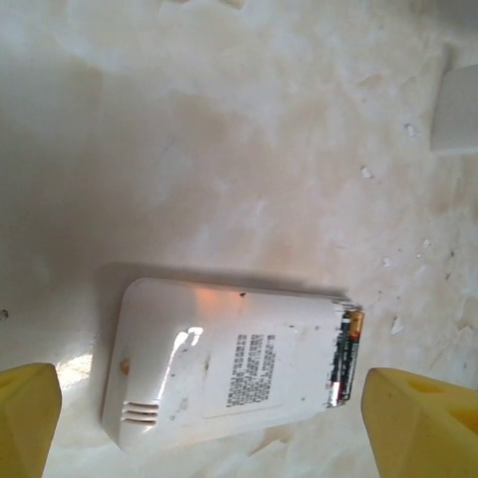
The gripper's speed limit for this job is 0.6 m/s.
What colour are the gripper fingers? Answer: Yellow
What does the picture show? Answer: A white plastic device with an exposed battery at one end lies on a beige marbled surface between two yellow gripper fingers.
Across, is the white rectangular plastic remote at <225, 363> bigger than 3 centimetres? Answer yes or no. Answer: yes
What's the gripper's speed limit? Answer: The gripper's speed limit is 0.6 m/s.
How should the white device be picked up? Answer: Grip it gently across its long sides, keeping clear of the open battery end so nothing falls out.
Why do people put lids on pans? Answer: A lid keeps heat and steam in, so food cooks faster.
